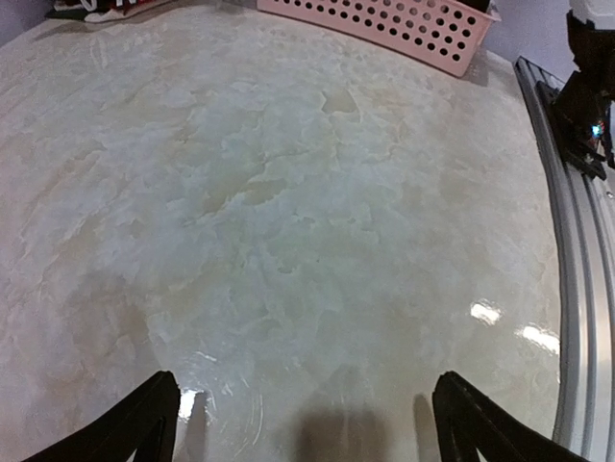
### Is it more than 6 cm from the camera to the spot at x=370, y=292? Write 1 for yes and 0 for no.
1

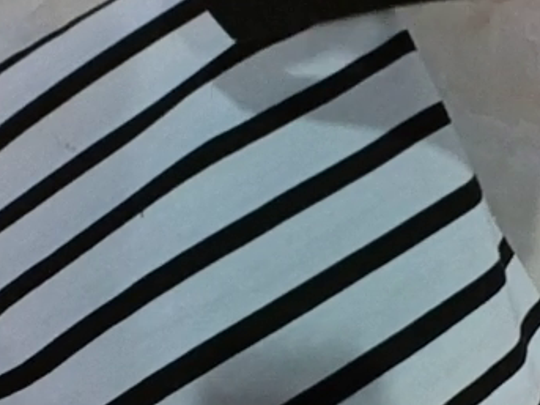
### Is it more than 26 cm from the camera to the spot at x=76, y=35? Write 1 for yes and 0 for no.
0

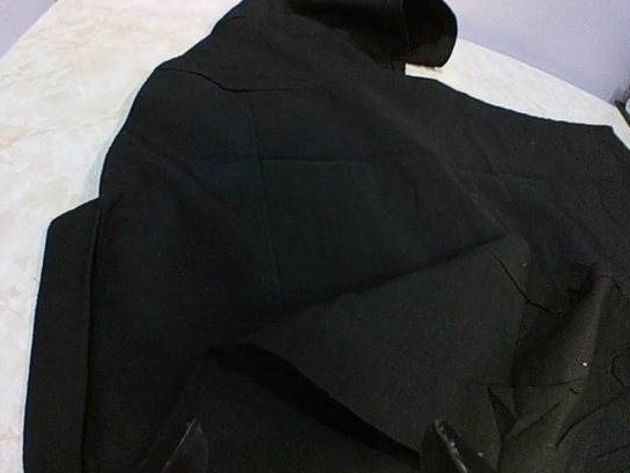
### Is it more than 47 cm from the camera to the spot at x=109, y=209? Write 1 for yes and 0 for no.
0

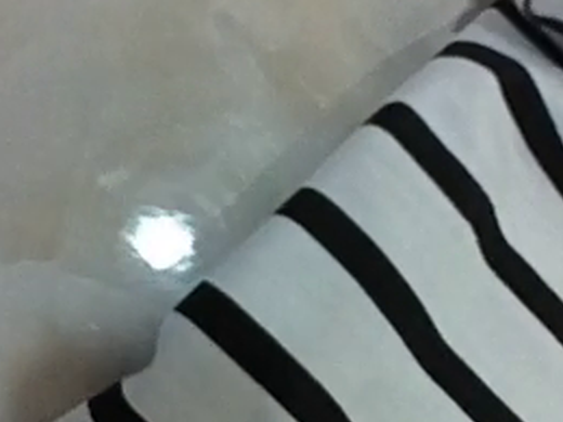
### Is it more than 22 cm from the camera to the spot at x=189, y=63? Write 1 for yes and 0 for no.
0

